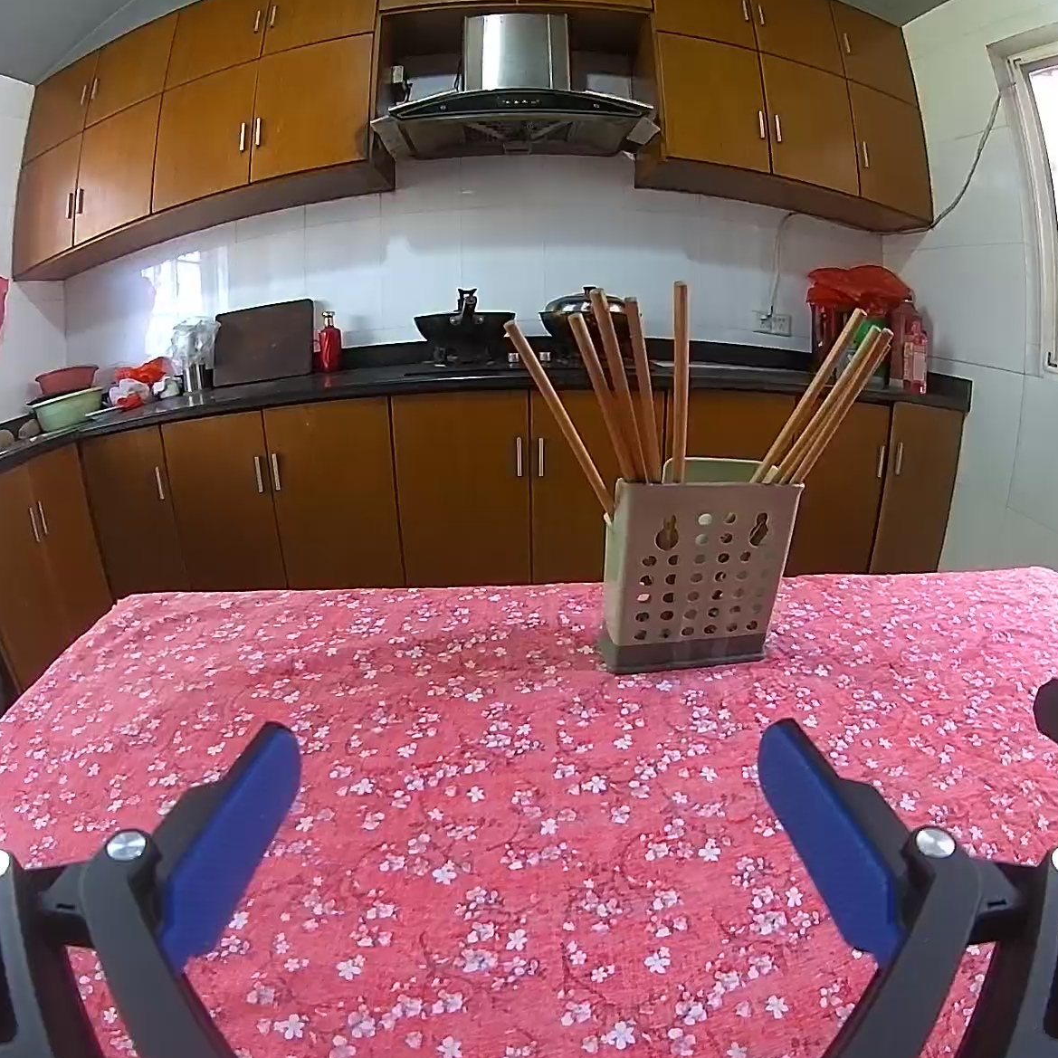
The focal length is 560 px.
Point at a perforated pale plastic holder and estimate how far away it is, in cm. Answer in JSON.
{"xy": [693, 553], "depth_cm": 35.4}
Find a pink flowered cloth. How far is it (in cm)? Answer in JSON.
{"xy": [532, 904], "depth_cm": 21.6}
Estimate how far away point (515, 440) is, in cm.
146.0
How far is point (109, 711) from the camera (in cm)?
31.5
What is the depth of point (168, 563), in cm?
153.4
